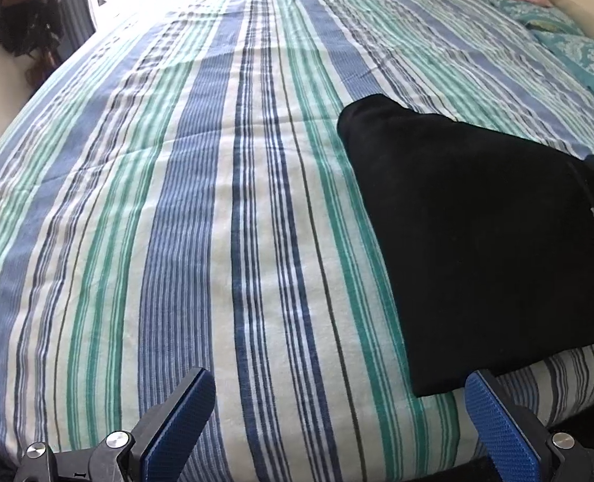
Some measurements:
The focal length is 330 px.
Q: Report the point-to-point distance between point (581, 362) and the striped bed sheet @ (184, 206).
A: 34.9 cm
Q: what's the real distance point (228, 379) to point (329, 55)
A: 48.9 cm
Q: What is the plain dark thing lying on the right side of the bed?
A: A folded black cloth, possibly a garment
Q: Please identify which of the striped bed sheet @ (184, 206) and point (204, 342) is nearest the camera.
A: Point (204, 342)
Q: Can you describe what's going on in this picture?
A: A bed covered with a white sheet with blue and green stripes fills most of the view, and a folded black cloth lies on its right side. Two gripper fingers with blue pads reach in from the bottom edge. Some patterned teal fabric is visible at the top right, and dark items are in the top left corner.
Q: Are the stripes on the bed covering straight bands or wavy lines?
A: Straight bands
